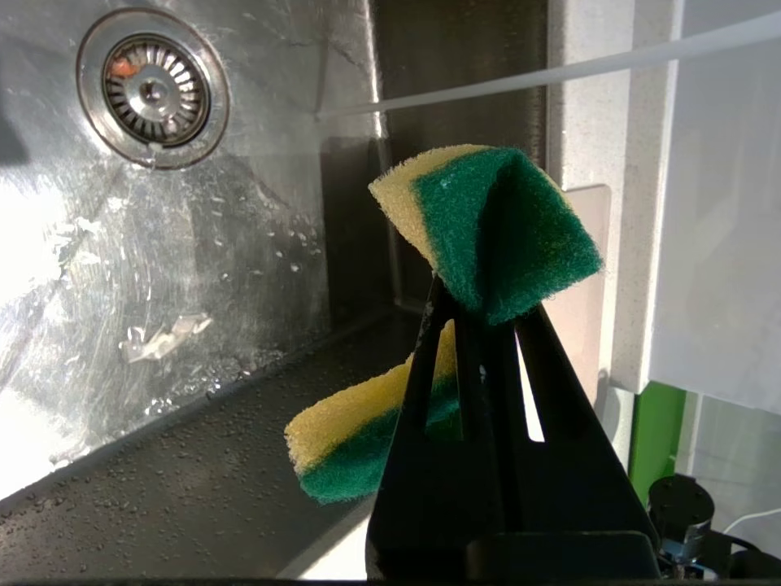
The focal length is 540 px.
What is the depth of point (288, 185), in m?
0.53
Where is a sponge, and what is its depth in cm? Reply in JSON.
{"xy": [495, 202], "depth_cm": 11.0}
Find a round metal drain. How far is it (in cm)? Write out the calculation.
Position in the image: (151, 82)
Opposite edges: (78, 89), (225, 89)
Size in the image = 225 - 78 = 147 px
Real size ≈ 11.3 cm
Depth = focal length × real size / size in the image = 540 × 11.3 / 147 = 41.5 cm
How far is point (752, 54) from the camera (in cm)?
51.5
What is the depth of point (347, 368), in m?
0.54
